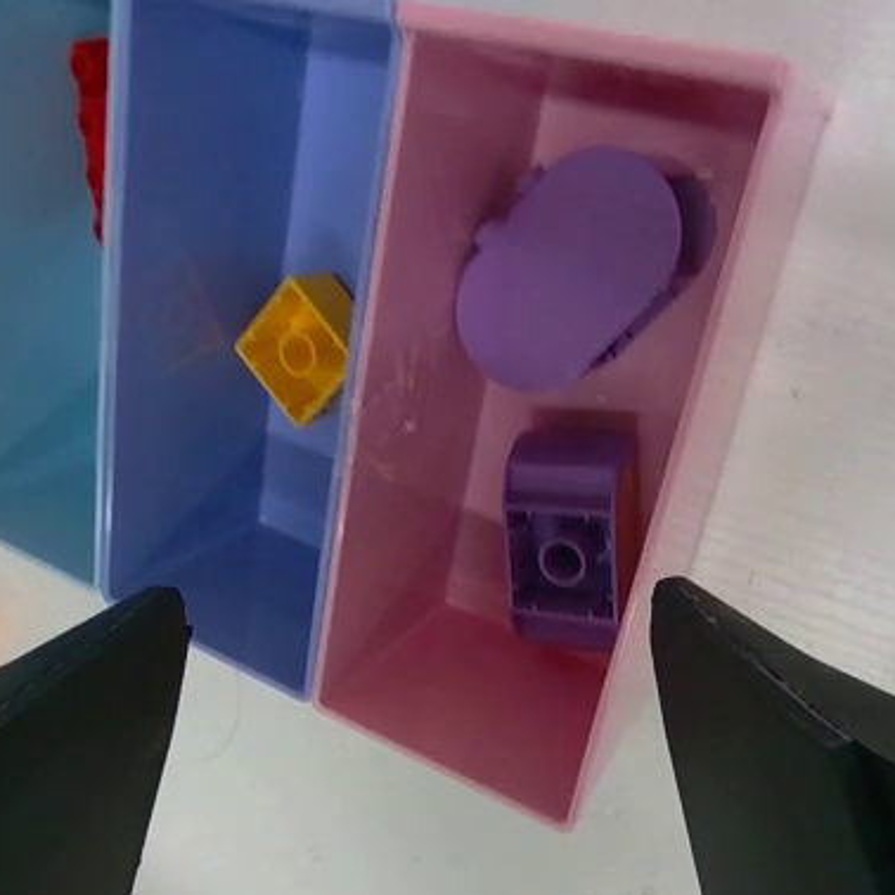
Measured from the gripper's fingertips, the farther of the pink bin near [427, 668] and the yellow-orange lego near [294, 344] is the yellow-orange lego.
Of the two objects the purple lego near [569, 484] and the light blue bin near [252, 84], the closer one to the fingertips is the purple lego.
